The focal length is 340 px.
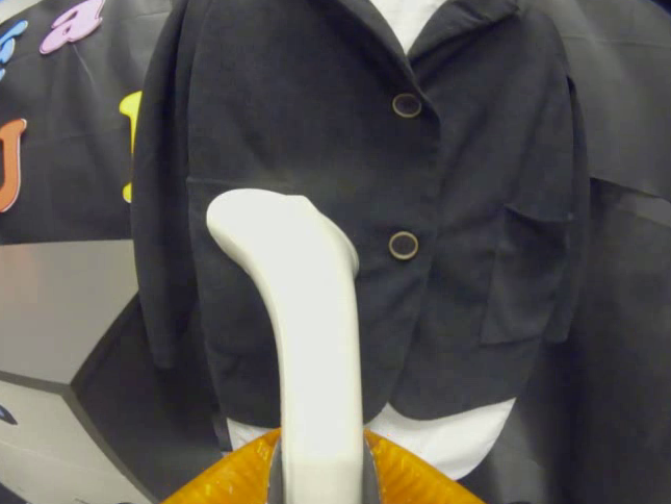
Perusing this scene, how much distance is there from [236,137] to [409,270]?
17.0 centimetres

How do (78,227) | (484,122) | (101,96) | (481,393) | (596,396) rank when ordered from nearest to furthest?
(484,122) → (481,393) → (596,396) → (101,96) → (78,227)

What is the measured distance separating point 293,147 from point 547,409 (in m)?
0.743

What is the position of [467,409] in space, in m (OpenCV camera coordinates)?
(0.137, 0.178, 0.284)

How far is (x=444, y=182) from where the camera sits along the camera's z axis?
24.7 centimetres

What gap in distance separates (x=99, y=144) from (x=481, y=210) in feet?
2.542

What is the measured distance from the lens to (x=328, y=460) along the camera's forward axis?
93 mm

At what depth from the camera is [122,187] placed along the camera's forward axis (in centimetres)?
64.1

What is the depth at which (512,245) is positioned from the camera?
262 millimetres

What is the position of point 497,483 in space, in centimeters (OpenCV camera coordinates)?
(45.9, 69.8, 61.3)

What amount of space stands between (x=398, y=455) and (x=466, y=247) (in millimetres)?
198

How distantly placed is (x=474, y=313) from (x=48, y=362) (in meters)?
0.352

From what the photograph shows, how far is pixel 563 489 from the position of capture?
41.6 centimetres

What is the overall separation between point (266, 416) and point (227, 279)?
15.1 centimetres

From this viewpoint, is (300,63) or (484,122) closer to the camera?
(300,63)

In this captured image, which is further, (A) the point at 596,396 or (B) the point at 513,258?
(A) the point at 596,396

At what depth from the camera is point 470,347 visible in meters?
0.275

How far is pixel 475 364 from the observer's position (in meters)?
0.279

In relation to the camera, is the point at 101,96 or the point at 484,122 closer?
the point at 484,122

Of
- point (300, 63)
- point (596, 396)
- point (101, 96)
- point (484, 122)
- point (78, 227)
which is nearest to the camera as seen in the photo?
point (300, 63)

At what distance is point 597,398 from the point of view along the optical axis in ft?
1.375

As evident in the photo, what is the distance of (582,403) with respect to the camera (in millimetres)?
455

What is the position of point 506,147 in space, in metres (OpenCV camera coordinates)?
(0.142, -0.107, 0.245)
